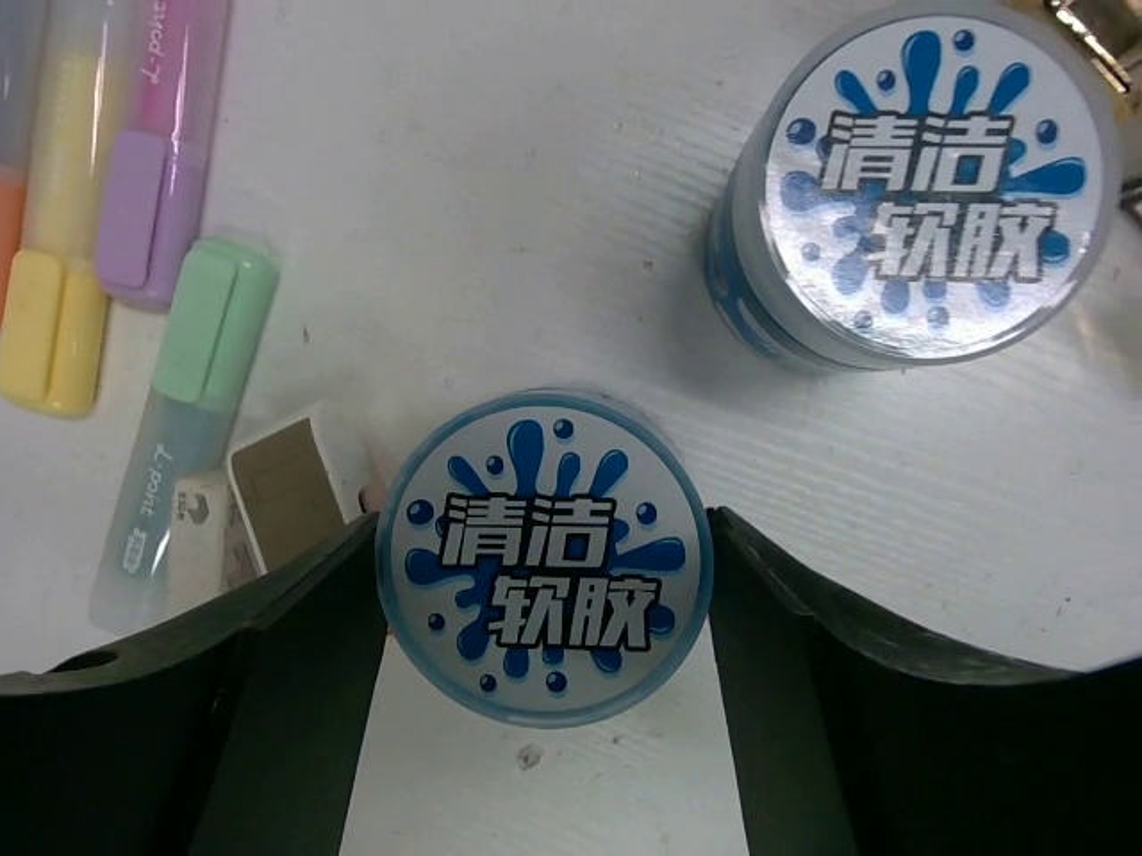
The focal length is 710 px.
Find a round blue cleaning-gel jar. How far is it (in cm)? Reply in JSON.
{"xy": [545, 553], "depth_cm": 13.1}
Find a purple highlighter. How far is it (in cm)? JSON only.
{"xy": [156, 173], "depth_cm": 18.9}
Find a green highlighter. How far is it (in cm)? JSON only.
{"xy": [227, 280], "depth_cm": 18.8}
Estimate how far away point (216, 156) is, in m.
0.201
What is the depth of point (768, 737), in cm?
9.8
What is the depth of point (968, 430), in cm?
19.3
